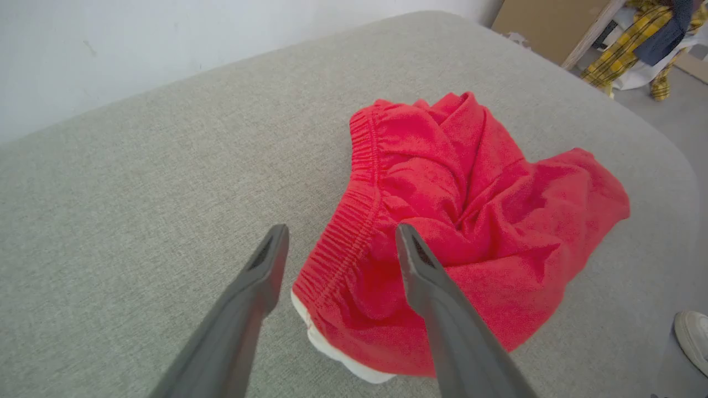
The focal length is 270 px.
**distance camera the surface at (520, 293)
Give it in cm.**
12.9

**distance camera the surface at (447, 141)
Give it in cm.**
17.1

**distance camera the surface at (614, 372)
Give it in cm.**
16.7

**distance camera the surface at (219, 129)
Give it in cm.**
22.7

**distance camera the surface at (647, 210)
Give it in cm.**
24.9

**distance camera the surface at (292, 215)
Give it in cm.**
18.6

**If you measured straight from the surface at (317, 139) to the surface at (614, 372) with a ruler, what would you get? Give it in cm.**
27.3

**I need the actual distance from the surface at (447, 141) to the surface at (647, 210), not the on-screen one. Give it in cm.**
24.5

